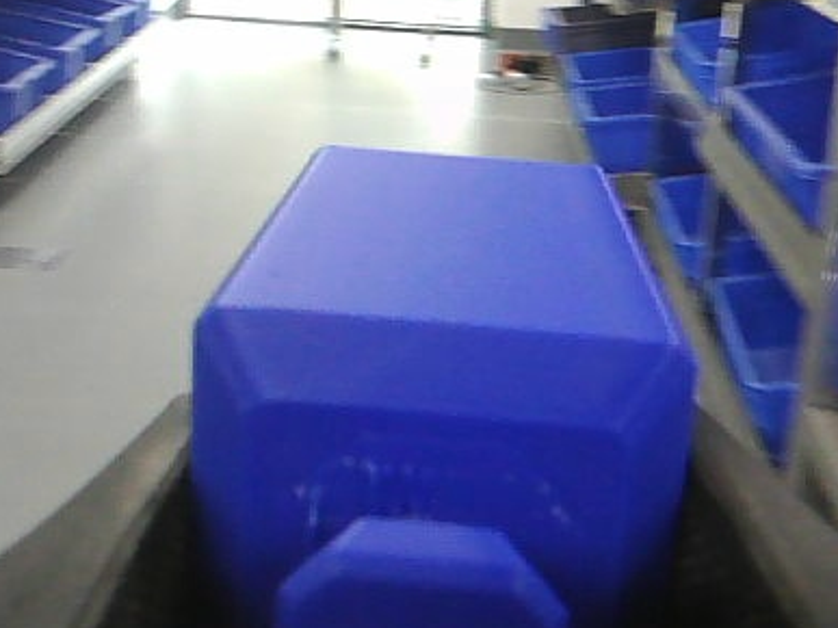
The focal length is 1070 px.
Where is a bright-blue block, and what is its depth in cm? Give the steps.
Pixel: (442, 286)
Edge pixels: (191, 454), (687, 454)
Size in pixels = 687 - 191 = 496 px
Physical size ≈ 4.6 cm
Depth = focal length * physical size / size in pixels = 1070 * 4.6 / 496 = 9.9 cm
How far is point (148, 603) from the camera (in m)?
0.089
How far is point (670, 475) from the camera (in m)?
0.100
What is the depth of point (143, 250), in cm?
284.8
